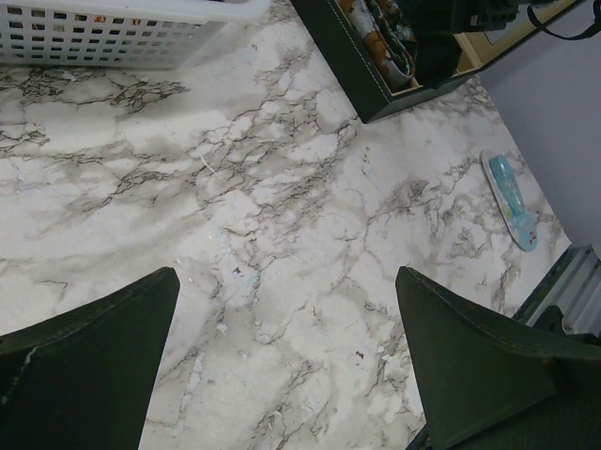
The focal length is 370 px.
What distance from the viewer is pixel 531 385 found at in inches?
2.51

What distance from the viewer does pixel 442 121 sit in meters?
0.543

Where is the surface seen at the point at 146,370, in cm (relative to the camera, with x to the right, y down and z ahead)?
(-5.2, 4.6, 12.0)

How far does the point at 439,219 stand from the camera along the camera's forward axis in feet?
1.512

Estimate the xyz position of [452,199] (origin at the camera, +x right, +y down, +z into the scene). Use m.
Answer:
(0.198, -0.041, 0.490)

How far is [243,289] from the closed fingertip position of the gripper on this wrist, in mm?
156

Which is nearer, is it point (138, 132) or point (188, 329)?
point (188, 329)

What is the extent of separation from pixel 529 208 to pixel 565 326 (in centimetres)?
19.0

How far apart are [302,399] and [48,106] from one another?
29.2cm

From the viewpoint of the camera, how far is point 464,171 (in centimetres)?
53.0

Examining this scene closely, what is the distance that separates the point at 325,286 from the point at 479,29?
308 mm

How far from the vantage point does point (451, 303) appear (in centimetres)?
10.4

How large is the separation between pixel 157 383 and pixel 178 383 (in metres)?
0.014

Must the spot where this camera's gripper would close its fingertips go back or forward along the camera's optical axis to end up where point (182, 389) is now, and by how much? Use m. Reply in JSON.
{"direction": "forward", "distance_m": 0.101}

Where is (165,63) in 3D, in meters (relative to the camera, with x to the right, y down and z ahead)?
(-0.115, -0.139, 0.305)

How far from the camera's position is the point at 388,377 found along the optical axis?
1.128 ft

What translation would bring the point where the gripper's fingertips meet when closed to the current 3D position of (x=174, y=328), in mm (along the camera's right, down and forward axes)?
(-85, 51, 110)

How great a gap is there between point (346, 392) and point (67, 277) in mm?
233

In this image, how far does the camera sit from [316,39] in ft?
1.445

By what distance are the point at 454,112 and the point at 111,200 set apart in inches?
20.08

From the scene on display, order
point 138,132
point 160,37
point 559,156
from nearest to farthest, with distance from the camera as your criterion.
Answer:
point 160,37 < point 138,132 < point 559,156

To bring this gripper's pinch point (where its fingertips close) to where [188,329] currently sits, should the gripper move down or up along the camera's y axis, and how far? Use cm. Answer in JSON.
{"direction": "down", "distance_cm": 5.3}

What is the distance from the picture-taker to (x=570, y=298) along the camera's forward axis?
575 mm

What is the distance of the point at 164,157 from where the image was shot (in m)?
0.296

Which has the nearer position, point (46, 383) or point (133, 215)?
point (46, 383)

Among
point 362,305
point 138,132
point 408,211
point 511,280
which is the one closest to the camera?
point 138,132

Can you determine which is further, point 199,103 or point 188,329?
point 199,103
